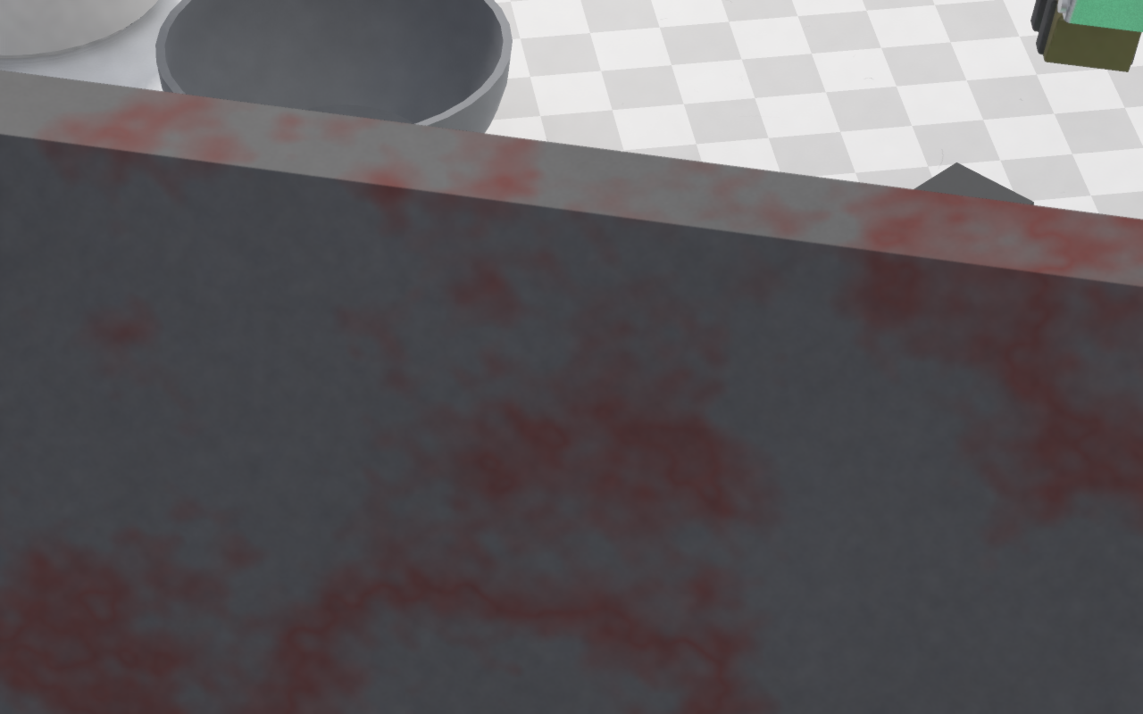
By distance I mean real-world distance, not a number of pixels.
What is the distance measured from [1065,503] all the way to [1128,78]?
0.659 metres

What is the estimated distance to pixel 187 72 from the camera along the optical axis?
1291 millimetres

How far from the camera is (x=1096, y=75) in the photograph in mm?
1346

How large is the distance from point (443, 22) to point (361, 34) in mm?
31

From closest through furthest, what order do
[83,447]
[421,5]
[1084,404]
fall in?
1. [1084,404]
2. [83,447]
3. [421,5]

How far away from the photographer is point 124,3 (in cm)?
136.2

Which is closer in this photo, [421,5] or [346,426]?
[346,426]

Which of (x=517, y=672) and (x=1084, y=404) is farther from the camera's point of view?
(x=517, y=672)

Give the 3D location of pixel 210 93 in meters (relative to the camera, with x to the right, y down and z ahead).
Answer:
(-0.119, -0.087, 1.301)

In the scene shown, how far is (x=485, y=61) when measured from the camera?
4.247ft

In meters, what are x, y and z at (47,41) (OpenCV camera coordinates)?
(-0.179, -0.108, 1.353)

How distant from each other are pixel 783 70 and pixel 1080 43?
11.42 inches

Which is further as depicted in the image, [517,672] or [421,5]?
[421,5]

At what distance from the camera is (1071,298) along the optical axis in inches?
26.67

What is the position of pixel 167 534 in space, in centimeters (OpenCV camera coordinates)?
(-7.8, 3.4, 75.9)

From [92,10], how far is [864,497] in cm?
69.1

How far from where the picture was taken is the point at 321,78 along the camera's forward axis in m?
1.324

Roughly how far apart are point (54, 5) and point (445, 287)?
66.4 centimetres

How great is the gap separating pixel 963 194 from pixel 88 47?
322 mm

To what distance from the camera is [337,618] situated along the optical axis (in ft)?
2.498

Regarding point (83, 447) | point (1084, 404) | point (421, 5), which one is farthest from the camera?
point (421, 5)

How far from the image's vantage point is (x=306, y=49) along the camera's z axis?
1.323 m

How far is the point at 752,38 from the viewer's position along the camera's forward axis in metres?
1.365
